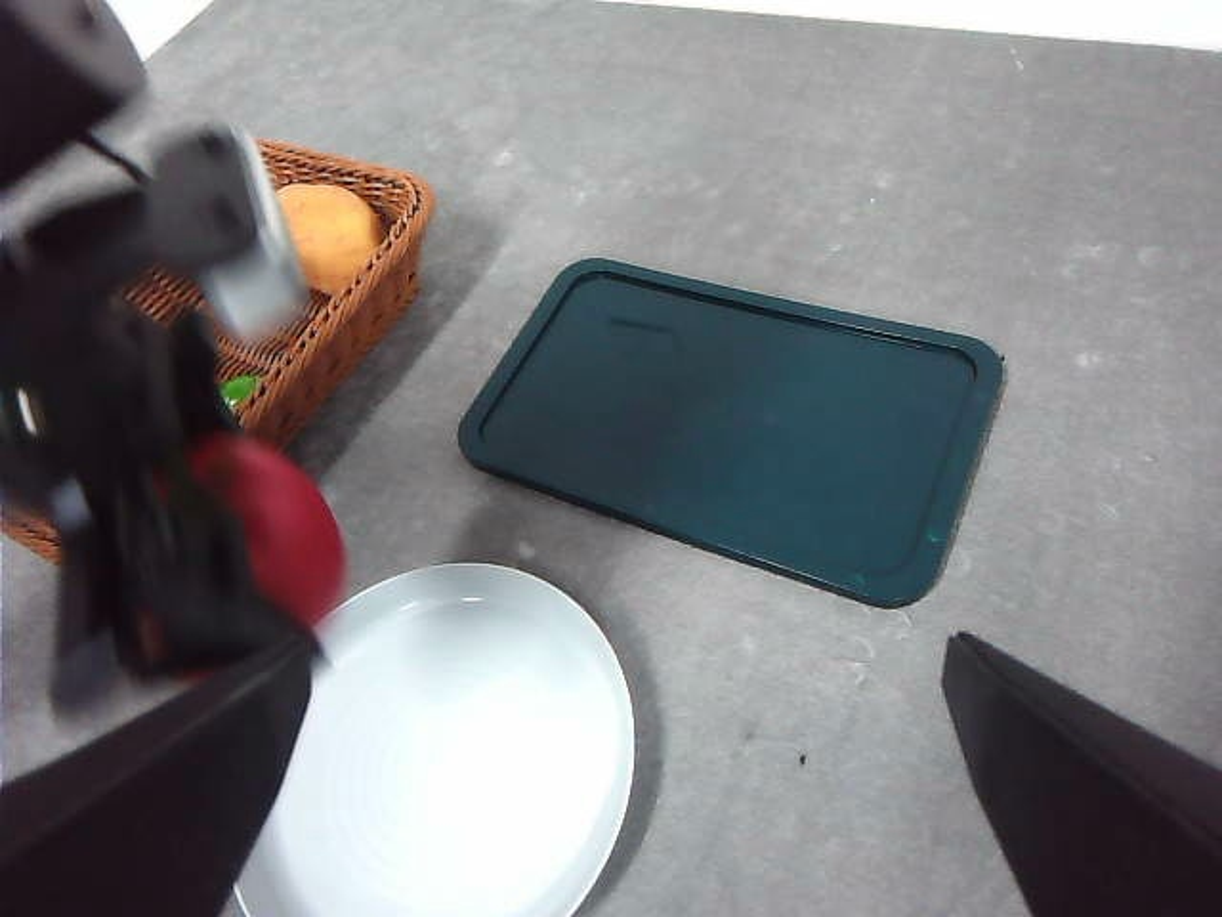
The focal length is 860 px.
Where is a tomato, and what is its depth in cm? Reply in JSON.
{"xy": [277, 526], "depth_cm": 27.3}
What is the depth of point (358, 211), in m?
0.522
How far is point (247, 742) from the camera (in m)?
0.106
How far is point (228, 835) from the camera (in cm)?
10.3
